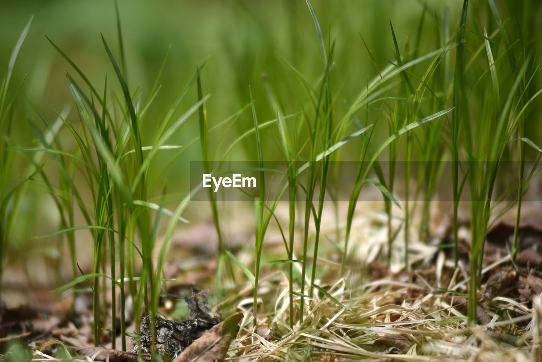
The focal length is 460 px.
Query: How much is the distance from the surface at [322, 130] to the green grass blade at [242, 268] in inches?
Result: 3in
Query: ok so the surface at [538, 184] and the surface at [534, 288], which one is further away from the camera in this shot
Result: The surface at [538, 184]
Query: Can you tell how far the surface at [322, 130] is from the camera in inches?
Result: 8in
